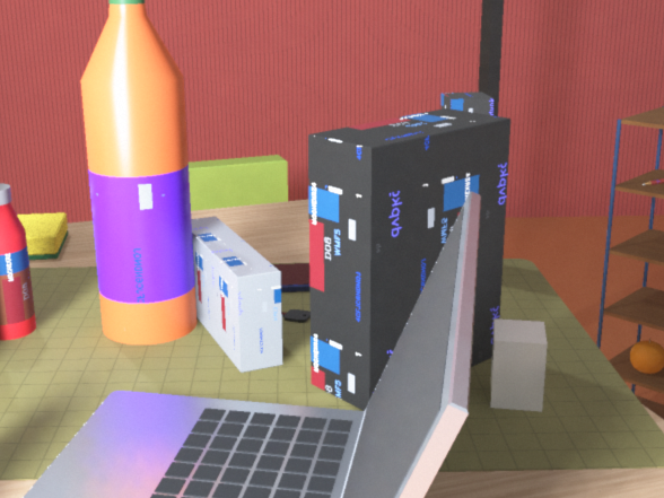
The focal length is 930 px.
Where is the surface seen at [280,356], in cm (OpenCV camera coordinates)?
(-4.4, 9.1, 78.4)

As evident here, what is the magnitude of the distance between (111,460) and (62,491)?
4.4 centimetres

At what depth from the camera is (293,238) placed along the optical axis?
3.677ft

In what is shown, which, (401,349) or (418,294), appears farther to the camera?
(418,294)

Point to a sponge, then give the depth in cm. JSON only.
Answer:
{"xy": [44, 234], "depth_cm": 104.9}

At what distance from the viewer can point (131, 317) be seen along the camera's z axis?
32.25 inches

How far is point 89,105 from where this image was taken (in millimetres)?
771

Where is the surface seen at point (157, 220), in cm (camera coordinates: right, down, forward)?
(-15.1, -2.4, 79.5)

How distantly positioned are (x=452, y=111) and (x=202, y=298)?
28.5cm

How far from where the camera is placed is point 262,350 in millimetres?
775

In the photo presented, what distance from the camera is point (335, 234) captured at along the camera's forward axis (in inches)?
27.10

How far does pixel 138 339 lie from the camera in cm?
82.5

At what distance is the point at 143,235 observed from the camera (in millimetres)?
795

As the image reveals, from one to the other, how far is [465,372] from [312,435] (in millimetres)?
301

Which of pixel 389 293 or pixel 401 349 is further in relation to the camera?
pixel 389 293

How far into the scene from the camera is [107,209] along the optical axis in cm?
79.2

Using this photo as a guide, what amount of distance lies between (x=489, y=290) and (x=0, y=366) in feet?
1.380
